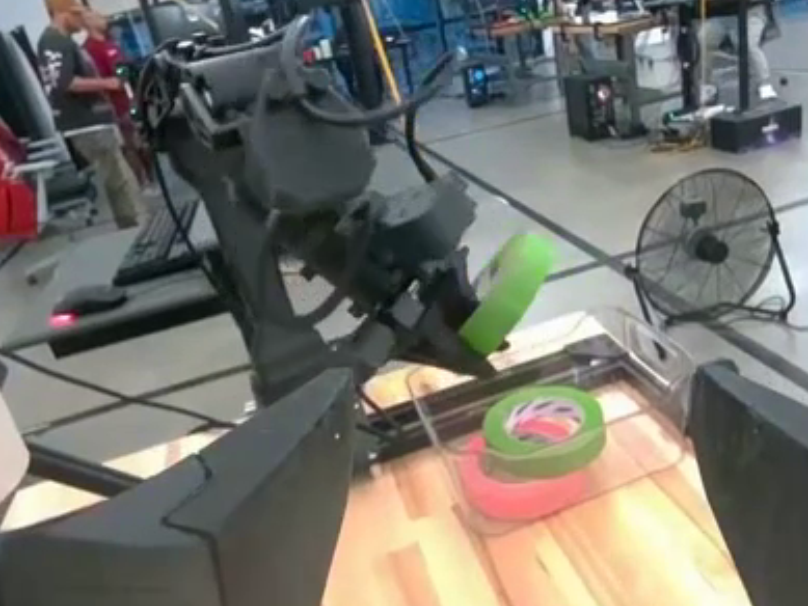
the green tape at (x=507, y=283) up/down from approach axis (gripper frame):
0.105 metres down
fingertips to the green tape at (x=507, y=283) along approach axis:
0.328 metres
